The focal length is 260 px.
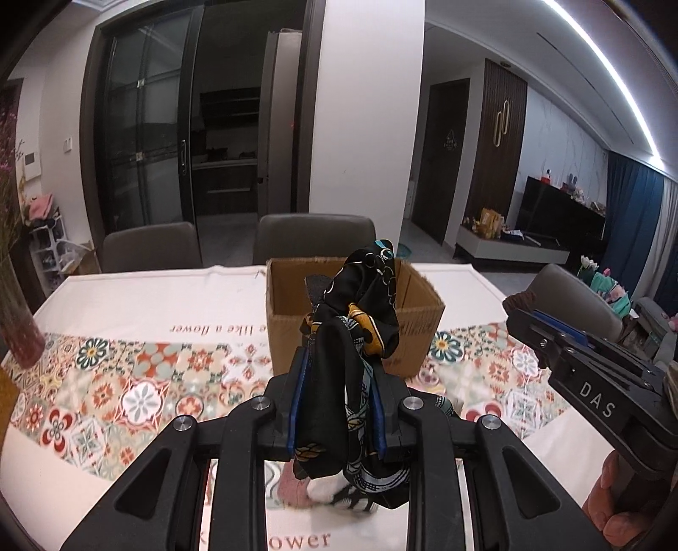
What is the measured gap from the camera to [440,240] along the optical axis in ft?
9.84

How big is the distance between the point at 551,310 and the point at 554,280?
95mm

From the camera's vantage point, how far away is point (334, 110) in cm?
115.8

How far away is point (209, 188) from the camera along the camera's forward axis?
9.641ft

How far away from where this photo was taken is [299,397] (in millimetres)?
84

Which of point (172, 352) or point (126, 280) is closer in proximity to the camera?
point (172, 352)

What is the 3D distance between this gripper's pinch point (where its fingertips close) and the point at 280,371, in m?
0.23

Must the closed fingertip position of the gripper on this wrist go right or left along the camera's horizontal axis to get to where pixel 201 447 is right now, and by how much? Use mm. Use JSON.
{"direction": "left", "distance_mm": 40}

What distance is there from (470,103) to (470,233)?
1.46m

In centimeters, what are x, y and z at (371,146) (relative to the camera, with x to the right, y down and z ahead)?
(20.0, -79.6, 129.6)

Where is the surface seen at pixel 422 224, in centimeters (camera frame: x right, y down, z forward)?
(120.4, -88.3, 341.6)

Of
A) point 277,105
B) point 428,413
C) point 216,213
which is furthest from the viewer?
point 216,213

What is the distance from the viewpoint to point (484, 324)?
54.3 centimetres

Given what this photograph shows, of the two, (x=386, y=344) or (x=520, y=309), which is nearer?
(x=386, y=344)

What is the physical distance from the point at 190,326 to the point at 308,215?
47.5 centimetres

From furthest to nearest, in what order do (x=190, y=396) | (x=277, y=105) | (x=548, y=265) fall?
1. (x=277, y=105)
2. (x=548, y=265)
3. (x=190, y=396)

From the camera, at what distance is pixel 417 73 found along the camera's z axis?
3.484 feet

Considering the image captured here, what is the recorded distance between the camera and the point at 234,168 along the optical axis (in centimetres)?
288.5

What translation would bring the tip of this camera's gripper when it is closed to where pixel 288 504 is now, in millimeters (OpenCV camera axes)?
(-55, 218, 93)

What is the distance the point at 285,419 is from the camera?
0.232 ft

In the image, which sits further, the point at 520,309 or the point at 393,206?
the point at 393,206

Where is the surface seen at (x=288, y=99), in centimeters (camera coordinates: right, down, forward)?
(-27.7, -109.7, 120.7)

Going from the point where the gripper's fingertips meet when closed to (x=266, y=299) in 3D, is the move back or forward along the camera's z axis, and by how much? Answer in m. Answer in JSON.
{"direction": "forward", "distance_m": 0.179}

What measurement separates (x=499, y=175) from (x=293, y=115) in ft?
7.39

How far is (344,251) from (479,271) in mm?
2204

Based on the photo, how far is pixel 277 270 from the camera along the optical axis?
406 millimetres

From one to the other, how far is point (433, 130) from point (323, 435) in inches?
148.45
